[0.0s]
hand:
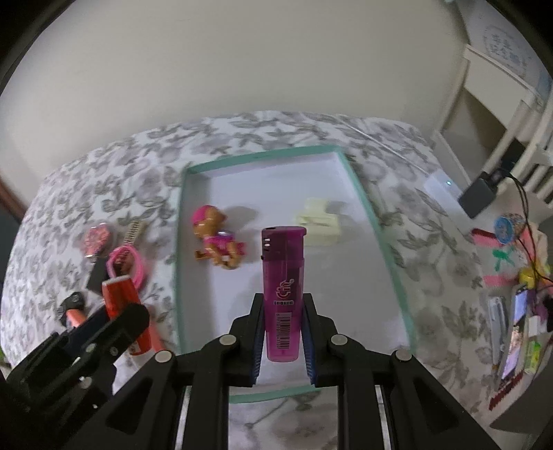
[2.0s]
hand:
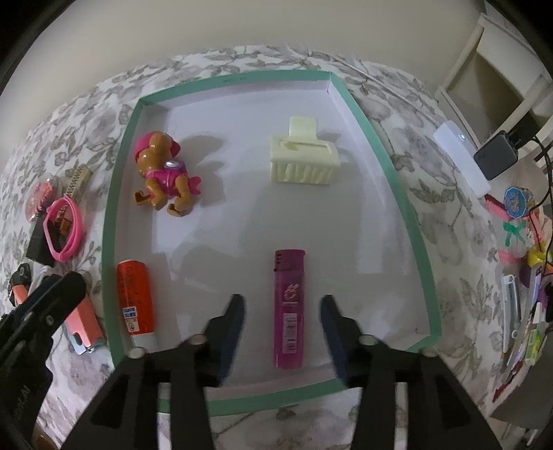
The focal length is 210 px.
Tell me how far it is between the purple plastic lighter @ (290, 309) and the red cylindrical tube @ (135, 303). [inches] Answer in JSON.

{"answer_in": 4.1}

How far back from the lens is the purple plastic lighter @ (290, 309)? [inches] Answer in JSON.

{"answer_in": 5.0}

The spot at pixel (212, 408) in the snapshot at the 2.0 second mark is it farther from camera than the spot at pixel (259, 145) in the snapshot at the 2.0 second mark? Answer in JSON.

{"answer": false}

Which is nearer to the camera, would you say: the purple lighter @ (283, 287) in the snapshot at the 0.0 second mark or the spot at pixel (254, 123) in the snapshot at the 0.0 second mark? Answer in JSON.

{"answer": "purple lighter @ (283, 287) in the snapshot at the 0.0 second mark"}

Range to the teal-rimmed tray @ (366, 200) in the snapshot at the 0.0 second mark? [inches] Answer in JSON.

{"answer_in": 9.4}

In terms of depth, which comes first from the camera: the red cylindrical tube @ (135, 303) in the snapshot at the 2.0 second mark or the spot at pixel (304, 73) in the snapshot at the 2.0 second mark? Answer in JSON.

{"answer": "red cylindrical tube @ (135, 303) in the snapshot at the 2.0 second mark"}

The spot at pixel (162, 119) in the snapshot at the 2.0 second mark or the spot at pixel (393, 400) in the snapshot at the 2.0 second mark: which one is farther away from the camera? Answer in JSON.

{"answer": "spot at pixel (162, 119) in the snapshot at the 2.0 second mark"}

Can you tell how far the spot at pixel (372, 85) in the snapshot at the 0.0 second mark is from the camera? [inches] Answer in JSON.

{"answer_in": 13.1}

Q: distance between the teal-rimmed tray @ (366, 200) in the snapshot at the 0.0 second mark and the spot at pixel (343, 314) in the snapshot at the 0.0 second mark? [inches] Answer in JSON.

{"answer_in": 5.3}

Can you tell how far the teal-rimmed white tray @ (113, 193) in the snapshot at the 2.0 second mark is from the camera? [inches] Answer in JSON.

{"answer_in": 5.1}

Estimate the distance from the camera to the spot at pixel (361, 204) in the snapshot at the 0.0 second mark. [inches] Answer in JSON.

{"answer_in": 9.9}

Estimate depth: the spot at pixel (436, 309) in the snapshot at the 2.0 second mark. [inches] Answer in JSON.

{"answer_in": 4.7}

